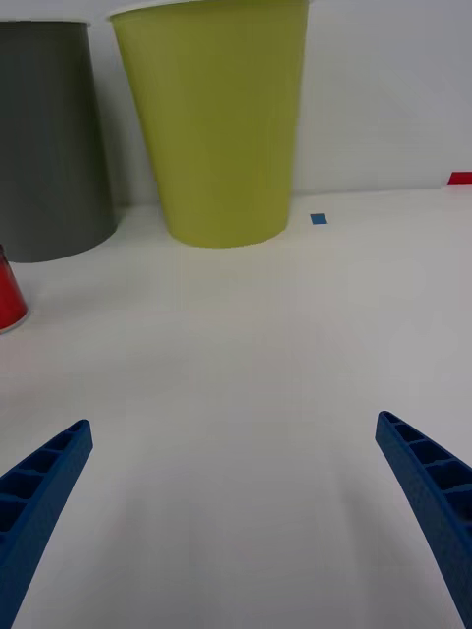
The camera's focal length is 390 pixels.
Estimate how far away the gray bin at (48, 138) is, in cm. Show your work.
Real size ~ 23.8 cm
Edge pixels: (58, 258), (59, 21)
Apparent size = sqrt((59 - 58)**2 + (258 - 21)**2) = 237 px
Distance from the camera = focal length * real size / apparent size = 390 * 23.8 / 237 = 39.2 cm
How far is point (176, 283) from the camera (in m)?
0.393
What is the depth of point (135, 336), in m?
0.324
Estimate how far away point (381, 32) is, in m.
0.486
